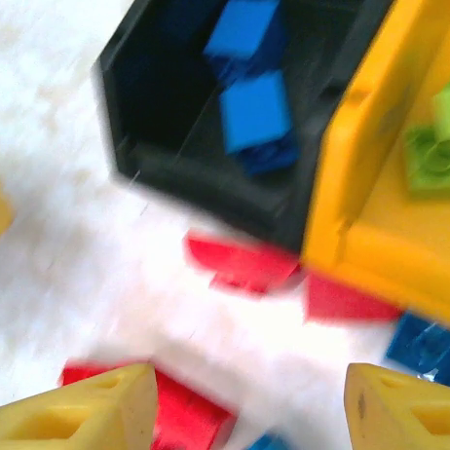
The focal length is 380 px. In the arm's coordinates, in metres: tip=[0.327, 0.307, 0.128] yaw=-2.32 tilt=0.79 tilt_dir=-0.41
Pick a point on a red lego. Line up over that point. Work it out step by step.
Red lego: at (193, 426)
Going straight down, the gripper lands at: (319, 365)
Error right in the picture ≈ -0.055 m
Error up in the picture ≈ -0.027 m
Picture right, in the arm's axes = (cos(yaw), sin(yaw)) = (cos(-2.32), sin(-2.32)) = (-0.681, -0.732)
Picture up, in the arm's axes = (-sin(yaw), cos(yaw)) = (0.732, -0.681)
Move = error right × picture right + error up × picture up = -0.055 × (-0.681, -0.732) + (-0.027) × (0.732, -0.681) = (0.018, 0.059) m
New position = tip + move = (0.327, 0.307) + (0.018, 0.059) = (0.345, 0.366) m
Length of the move = √(0.018² + 0.059²) = 0.062 m
Lined up before the move (within 0.02 m)? 0.062 ≥ 0.02, so no
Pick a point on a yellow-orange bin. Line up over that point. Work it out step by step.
Yellow-orange bin: at (422, 253)
Going straight down, the gripper lands at: (319, 365)
Error right in the picture ≈ 0.050 m
Error up in the picture ≈ 0.044 m
Picture right, in the arm's axes = (cos(yaw), sin(yaw)) = (cos(-2.32), sin(-2.32)) = (-0.681, -0.732)
Picture up, in the arm's axes = (-sin(yaw), cos(yaw)) = (0.732, -0.681)
Move = error right × picture right + error up × picture up = 0.050 × (-0.681, -0.732) + 0.044 × (0.732, -0.681) = (-0.002, -0.067) m
New position = tip + move = (0.327, 0.307) + (-0.002, -0.067) = (0.325, 0.240) m
Length of the move = √((-0.002)² + (-0.067)²) = 0.067 m
Lined up before the move (within 0.02 m)? 0.067 ≥ 0.02, so no
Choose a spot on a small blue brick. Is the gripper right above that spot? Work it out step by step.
Small blue brick: at (244, 48)
Going straight down, the gripper lands at: (319, 365)
Error right in the picture ≈ -0.026 m
Error up in the picture ≈ 0.171 m
Picture right, in the arm's axes = (cos(yaw), sin(yaw)) = (cos(-2.32), sin(-2.32)) = (-0.681, -0.732)
Picture up, in the arm's axes = (-sin(yaw), cos(yaw)) = (0.732, -0.681)
Move = error right × picture right + error up × picture up = -0.026 × (-0.681, -0.732) + 0.171 × (0.732, -0.681) = (0.143, -0.097) m
New position = tip + move = (0.327, 0.307) + (0.143, -0.097) = (0.470, 0.210) m
Length of the move = √(0.143² + (-0.097)²) = 0.173 m
Lined up (within 0.02 m)? 0.173 ≥ 0.02, so no
